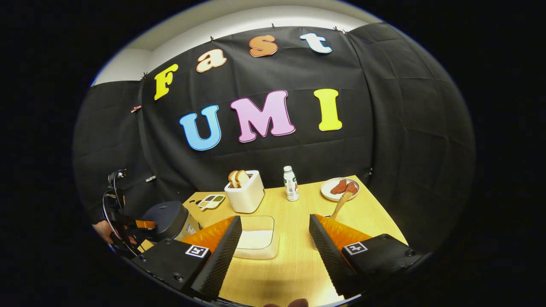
**Question:** Which one's nearer, the spot at x=300, y=118 or the wooden table at x=294, y=256?
**Answer:** The wooden table at x=294, y=256

**Question:** Between the wooden table at x=294, y=256 and the spot at x=300, y=217, how far is it?
**Answer:** 21.5 centimetres

**Question:** Where along the depth axis is the spot at x=300, y=217, counting from the camera?
**Answer:** 52.8 centimetres

**Question:** What's the distance to the spot at x=337, y=69 from the camera position?
**Answer:** 70.6 centimetres

**Question:** camera to the spot at x=173, y=152 distance pls
**Answer:** 85.1 centimetres

